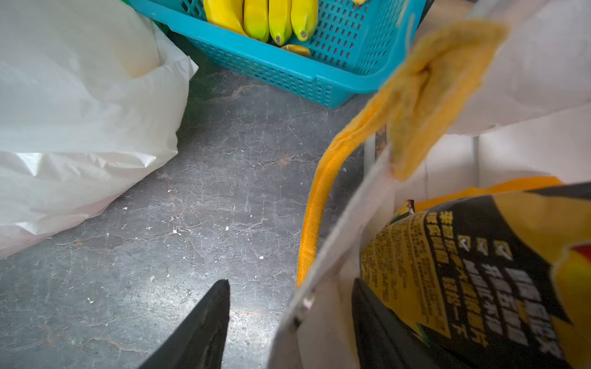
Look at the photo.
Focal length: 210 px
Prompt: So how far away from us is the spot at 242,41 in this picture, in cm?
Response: About 17.7 cm from the camera.

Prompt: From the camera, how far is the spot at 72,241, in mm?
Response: I'd estimate 256 mm.

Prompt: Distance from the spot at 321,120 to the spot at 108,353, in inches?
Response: Roughly 14.0 in in a straight line.

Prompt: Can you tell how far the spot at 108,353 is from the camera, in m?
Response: 0.231 m or so.

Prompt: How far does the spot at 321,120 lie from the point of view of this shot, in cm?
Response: Looks like 27.3 cm.

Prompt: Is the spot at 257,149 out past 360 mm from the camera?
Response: Nope.

